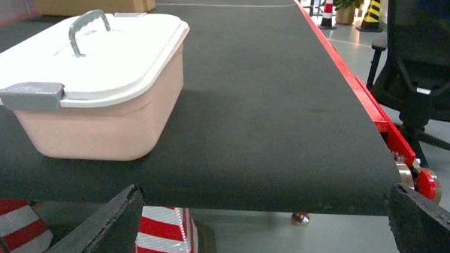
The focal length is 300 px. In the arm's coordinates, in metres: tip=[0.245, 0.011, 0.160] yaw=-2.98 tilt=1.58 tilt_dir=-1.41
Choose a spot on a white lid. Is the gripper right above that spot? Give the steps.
White lid: pixel (124, 58)
Where the gripper would land: below the image
Offset right in the image ≈ -0.169 m
Offset up in the image ≈ 0.331 m
Image right, in the arm's axes = (cos(yaw), sin(yaw)) = (cos(-2.98), sin(-2.98)) = (-0.987, -0.161)
Image up, in the arm's axes = (-sin(yaw), cos(yaw)) = (0.161, -0.987)
Move = offset right × image right + offset up × image up = -0.169 × (-0.987, -0.161) + 0.331 × (0.161, -0.987) = (0.220, -0.299) m
Goal = tip + move = (0.245, 0.011) + (0.220, -0.299) = (0.465, -0.288) m
Length of the move = √(0.220² + (-0.299)²) = 0.371 m
Lined up (within 0.02 m)? 0.371 ≥ 0.02, so no
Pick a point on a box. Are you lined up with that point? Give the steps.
Box: pixel (94, 88)
Where the gripper would land: below the image
Offset right in the image ≈ -0.177 m
Offset up in the image ≈ 0.246 m
Image right, in the arm's axes = (cos(yaw), sin(yaw)) = (cos(-2.98), sin(-2.98)) = (-0.987, -0.161)
Image up, in the arm's axes = (-sin(yaw), cos(yaw)) = (0.161, -0.987)
Move = offset right × image right + offset up × image up = -0.177 × (-0.987, -0.161) + 0.246 × (0.161, -0.987) = (0.214, -0.214) m
Goal = tip + move = (0.245, 0.011) + (0.214, -0.214) = (0.459, -0.203) m
Length of the move = √(0.214² + (-0.214)²) = 0.303 m
Lined up (within 0.02 m)? 0.303 ≥ 0.02, so no
